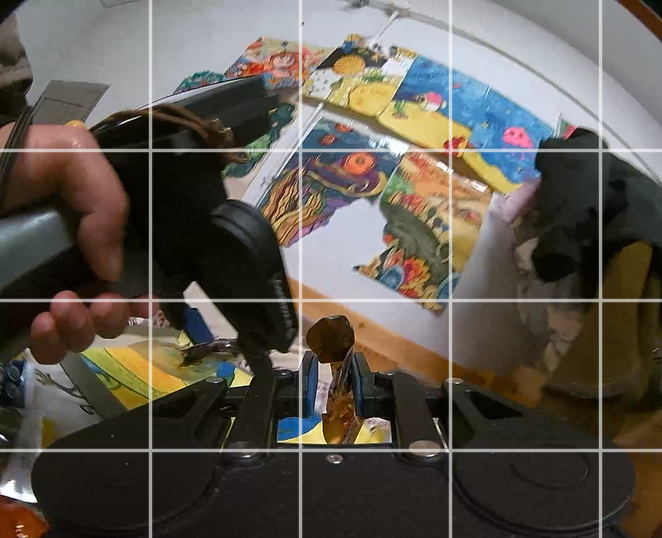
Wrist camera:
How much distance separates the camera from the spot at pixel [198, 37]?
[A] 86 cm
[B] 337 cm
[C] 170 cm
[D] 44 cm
A
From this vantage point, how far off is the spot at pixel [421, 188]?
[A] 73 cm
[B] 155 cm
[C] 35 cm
A
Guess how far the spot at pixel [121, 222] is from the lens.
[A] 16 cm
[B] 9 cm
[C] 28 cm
B
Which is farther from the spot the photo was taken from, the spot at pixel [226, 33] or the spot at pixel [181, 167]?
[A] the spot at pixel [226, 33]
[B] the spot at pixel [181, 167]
A
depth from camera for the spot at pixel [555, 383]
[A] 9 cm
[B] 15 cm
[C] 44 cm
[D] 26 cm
D
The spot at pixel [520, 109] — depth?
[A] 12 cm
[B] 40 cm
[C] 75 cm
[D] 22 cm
C
